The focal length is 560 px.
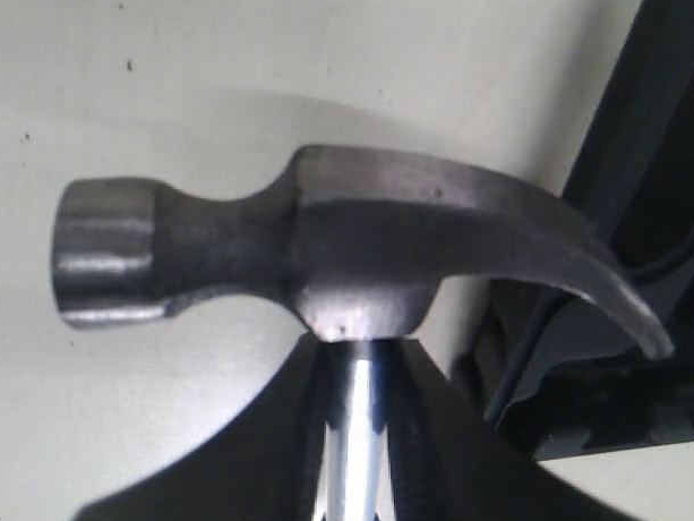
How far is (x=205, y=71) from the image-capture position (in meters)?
0.121

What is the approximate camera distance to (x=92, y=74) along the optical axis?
0.379 ft

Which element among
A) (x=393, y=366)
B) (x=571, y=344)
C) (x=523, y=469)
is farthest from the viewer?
(x=571, y=344)

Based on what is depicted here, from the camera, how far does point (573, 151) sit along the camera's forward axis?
159mm

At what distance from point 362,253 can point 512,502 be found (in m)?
0.043

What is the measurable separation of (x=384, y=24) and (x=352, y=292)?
0.217ft

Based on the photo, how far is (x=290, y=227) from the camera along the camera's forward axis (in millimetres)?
89

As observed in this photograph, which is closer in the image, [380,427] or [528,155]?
[380,427]

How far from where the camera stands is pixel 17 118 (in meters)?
0.117

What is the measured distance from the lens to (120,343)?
0.522 feet

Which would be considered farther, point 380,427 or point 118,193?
point 380,427

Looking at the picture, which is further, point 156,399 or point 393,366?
point 156,399

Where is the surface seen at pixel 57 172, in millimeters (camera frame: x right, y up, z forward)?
(-65, 20, 126)

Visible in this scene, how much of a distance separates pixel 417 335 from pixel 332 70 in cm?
9.4

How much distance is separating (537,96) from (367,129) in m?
0.046

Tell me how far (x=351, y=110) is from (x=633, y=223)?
0.075 meters

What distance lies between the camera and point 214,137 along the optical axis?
0.130 m

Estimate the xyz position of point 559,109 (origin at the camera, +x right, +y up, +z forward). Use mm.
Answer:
(57, 40, 149)

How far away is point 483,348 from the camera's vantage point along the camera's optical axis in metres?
0.180

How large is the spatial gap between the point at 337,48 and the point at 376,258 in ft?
0.191

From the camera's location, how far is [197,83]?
122mm

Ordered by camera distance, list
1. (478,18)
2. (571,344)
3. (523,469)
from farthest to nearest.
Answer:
(571,344), (478,18), (523,469)

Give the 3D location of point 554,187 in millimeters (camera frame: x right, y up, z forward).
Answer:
(61, 22, 165)
